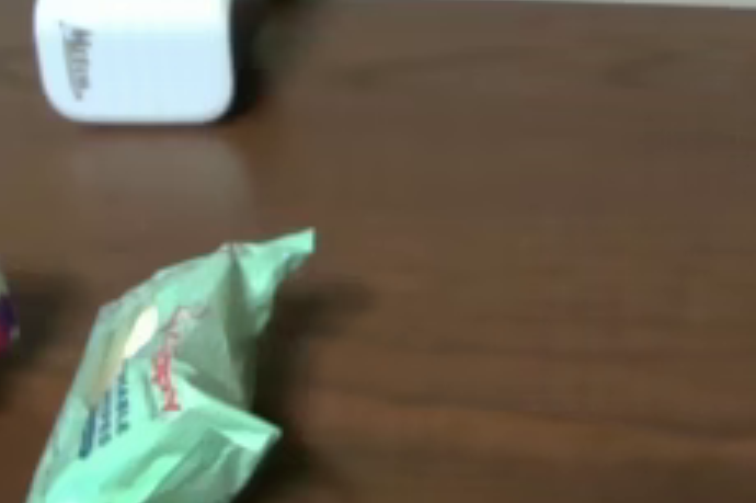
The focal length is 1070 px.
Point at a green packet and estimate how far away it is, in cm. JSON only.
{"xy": [159, 445], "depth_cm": 26.2}
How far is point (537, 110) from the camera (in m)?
0.495
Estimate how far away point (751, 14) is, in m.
0.583
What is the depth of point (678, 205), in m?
0.426
